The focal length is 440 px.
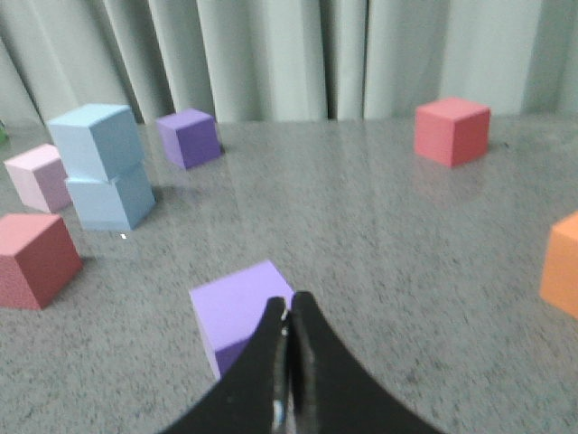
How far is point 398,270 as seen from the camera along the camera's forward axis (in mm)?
389

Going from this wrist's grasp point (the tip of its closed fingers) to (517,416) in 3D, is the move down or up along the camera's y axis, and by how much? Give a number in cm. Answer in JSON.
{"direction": "down", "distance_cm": 9.2}

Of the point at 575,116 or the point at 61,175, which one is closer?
the point at 61,175

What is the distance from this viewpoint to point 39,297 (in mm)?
392

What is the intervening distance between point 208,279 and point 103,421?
0.14 meters

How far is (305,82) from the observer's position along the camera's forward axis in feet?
2.33

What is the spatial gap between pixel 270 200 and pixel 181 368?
24.2 cm

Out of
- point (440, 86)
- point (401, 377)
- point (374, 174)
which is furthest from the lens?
point (440, 86)

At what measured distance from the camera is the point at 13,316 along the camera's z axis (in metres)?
0.39

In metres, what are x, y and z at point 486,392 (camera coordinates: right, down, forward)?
(0.125, 0.116, 0.280)

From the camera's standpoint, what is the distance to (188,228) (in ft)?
1.60

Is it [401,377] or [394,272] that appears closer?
[401,377]

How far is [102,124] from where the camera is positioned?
0.45m

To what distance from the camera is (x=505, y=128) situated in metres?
0.62

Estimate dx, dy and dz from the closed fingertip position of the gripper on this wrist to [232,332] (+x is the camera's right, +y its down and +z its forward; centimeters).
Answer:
(-3.5, 4.3, 14.8)

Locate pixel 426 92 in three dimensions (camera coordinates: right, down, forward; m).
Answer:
(0.224, -0.182, 0.712)

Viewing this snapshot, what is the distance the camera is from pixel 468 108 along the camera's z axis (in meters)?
0.54

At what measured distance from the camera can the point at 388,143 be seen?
2.050 ft

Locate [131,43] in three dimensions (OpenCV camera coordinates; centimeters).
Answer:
(-26.0, -27.3, 75.3)

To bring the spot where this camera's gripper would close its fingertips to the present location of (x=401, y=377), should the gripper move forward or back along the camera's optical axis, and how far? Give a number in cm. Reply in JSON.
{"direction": "forward", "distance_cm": 18.0}

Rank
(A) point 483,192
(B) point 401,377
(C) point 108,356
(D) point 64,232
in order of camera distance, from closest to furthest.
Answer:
(B) point 401,377, (C) point 108,356, (D) point 64,232, (A) point 483,192

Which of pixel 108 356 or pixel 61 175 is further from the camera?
pixel 61 175

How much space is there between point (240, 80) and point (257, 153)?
0.589 feet

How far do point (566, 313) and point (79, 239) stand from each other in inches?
18.24

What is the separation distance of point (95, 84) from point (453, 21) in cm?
60.6

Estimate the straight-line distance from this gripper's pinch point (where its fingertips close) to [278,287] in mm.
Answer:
179

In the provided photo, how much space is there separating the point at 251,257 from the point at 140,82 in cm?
49.5
